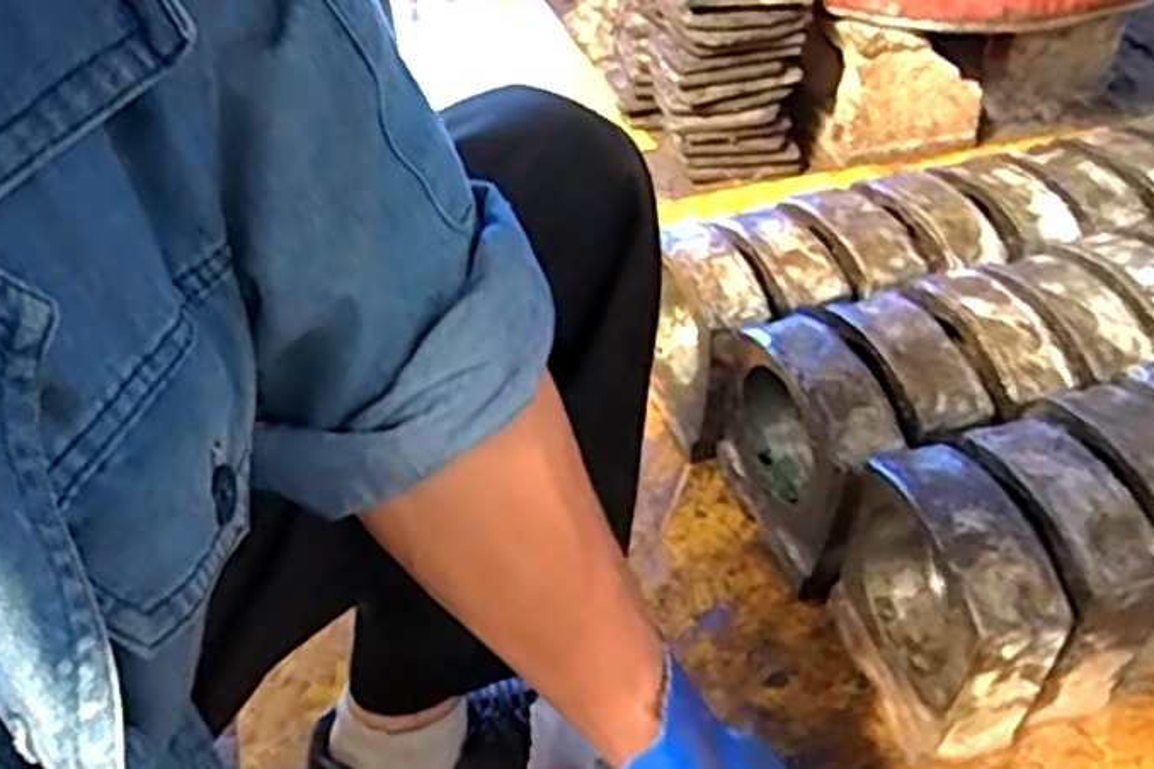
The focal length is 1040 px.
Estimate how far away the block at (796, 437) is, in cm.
89.8
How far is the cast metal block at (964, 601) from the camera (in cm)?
73.4
